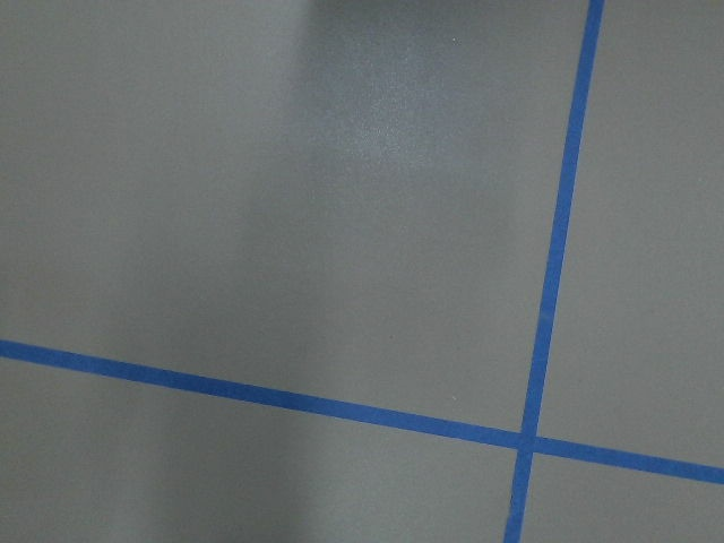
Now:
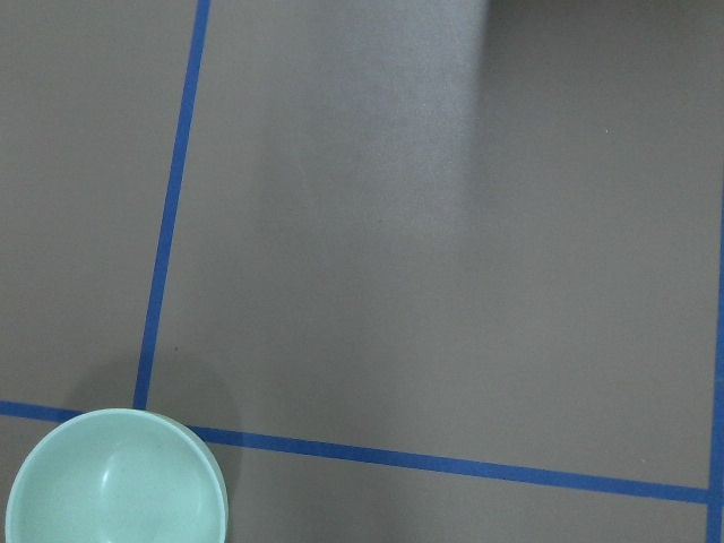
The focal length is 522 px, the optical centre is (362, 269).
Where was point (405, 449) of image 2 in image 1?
[189, 370]
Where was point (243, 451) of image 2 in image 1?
out of view
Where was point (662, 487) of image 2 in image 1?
[471, 427]
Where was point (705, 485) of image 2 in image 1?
[517, 429]
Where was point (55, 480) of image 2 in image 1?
out of view
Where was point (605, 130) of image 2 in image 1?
[448, 37]
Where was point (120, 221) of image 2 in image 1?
out of view
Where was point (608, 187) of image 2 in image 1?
[444, 98]
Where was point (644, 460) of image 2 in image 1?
[454, 397]
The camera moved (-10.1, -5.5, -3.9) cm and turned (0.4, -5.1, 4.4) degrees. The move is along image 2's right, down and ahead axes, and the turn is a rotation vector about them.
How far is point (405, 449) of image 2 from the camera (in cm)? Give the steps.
In image 1: (189, 370)
Lens distortion: small
Without the rotation = (189, 370) rotated by (-0.4, 5.1, -4.4) degrees = (247, 382)
Parallax in x = 247 - 405 = -158 px
Pixels from centre = 247 - 362 = -115 px
Depth = (focal length × move right - pixels from centre × move ahead) / parallax = (522 × (-10.1) - (-115) × (-3.9)) / (-158) = (-5272.2 - 448.5) / (-158) = -5720.7 / (-158) = 36.2 cm
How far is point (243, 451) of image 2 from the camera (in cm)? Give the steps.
In image 1: out of view, so can't triangulate
Depth by eye ≈ 36.6 cm
